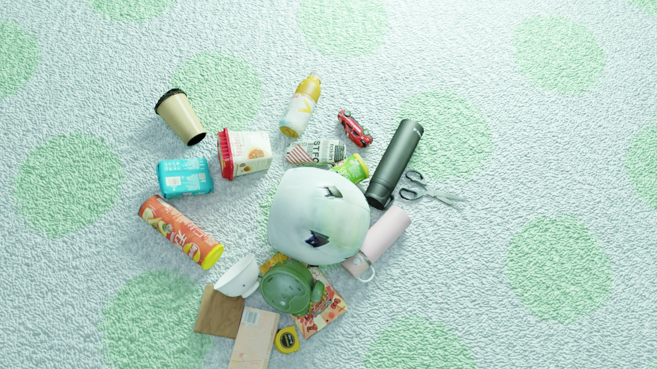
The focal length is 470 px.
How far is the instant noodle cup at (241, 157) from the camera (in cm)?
118.6
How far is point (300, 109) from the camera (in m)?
1.218
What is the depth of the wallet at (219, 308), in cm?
110.7
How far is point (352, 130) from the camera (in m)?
1.220
